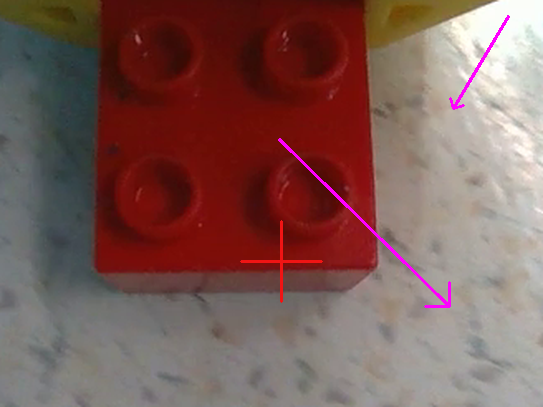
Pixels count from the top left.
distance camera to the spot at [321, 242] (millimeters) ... 73
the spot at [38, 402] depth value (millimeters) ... 85
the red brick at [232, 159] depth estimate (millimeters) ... 74
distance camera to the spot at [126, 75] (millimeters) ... 73
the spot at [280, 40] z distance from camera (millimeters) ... 76
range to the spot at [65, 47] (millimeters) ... 100
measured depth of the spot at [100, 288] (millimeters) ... 89
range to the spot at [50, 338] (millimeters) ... 87
